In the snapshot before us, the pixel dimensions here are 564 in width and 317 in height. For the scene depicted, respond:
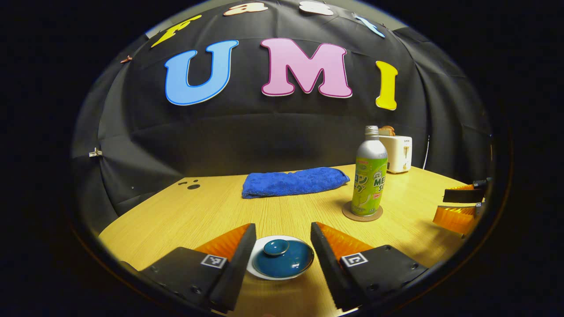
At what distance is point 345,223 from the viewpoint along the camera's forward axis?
0.750 ft

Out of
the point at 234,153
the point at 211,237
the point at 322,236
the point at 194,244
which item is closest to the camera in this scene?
the point at 322,236

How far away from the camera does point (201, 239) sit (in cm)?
19.4

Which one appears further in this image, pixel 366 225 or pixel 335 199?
pixel 335 199

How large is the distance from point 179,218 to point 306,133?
1.695 ft

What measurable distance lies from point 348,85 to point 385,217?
54.5cm

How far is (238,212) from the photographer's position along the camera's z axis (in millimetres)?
304

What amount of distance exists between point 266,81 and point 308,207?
473 millimetres

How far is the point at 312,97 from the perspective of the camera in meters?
0.462

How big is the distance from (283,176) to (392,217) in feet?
1.211

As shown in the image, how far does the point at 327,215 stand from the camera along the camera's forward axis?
0.266 m

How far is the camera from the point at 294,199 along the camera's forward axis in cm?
36.1

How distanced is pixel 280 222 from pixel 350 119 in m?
0.506

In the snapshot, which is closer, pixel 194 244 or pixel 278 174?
pixel 194 244

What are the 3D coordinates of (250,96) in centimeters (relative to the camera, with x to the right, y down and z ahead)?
(-10.4, -26.3, 44.0)

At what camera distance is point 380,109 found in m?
0.493

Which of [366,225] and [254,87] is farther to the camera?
[254,87]

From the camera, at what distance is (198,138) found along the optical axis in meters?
0.477

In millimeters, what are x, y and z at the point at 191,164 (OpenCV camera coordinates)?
(-380, 8, 518)

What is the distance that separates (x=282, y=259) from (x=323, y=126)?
51.3cm

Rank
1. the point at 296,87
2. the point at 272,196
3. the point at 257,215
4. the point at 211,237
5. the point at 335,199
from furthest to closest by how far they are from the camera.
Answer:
1. the point at 296,87
2. the point at 272,196
3. the point at 335,199
4. the point at 257,215
5. the point at 211,237

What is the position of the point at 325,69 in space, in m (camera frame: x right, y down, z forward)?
(0.177, -0.412, 0.416)

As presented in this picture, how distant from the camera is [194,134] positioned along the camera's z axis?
0.467 m
